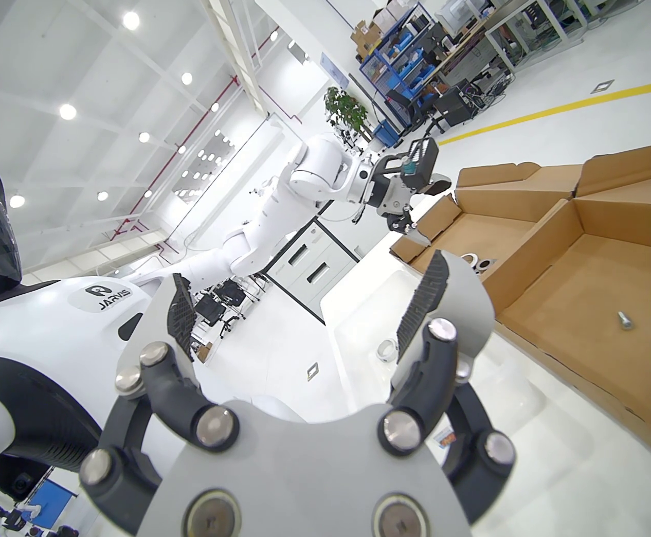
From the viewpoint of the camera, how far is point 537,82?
2.33 meters

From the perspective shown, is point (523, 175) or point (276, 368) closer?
point (523, 175)

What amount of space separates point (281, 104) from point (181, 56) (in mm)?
2348

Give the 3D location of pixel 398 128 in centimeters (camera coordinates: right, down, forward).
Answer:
(125.6, -247.2, 430.0)

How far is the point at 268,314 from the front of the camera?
4.02 meters

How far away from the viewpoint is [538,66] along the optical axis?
2544mm

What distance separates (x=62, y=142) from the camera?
2.92 metres

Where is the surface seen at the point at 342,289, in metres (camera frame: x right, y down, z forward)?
(0.050, 0.080, 0.918)

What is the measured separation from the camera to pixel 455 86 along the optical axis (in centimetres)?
300.6

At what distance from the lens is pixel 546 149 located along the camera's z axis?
1.65 metres

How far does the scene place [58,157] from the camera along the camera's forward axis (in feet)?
9.92

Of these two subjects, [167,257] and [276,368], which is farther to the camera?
[167,257]

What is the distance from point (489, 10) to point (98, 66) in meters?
5.00

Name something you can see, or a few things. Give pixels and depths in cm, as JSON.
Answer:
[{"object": "collar", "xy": [384, 349], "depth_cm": 52.5}]

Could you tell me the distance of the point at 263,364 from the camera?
115.51 inches

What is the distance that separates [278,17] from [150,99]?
242.9 centimetres

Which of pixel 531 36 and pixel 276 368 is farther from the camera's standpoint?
pixel 531 36

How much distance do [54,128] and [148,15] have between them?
188.1 cm
